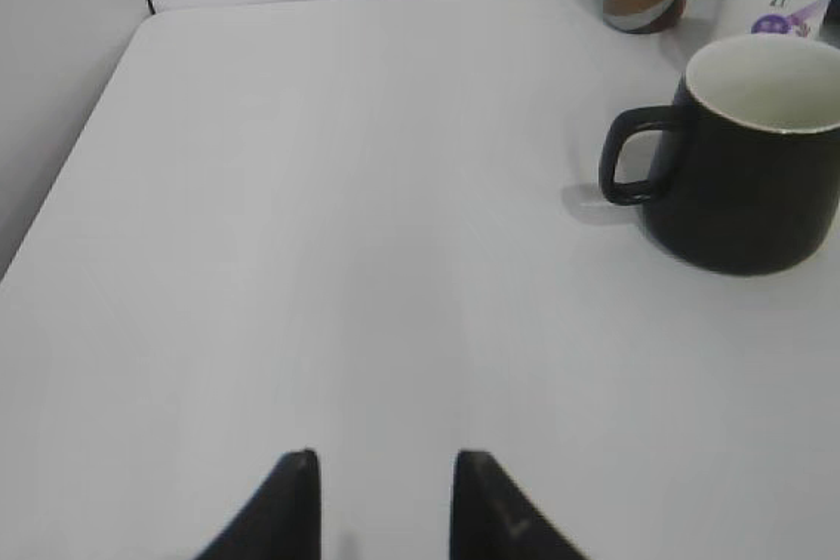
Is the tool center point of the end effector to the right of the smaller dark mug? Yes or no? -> no
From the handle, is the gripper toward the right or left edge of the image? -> left
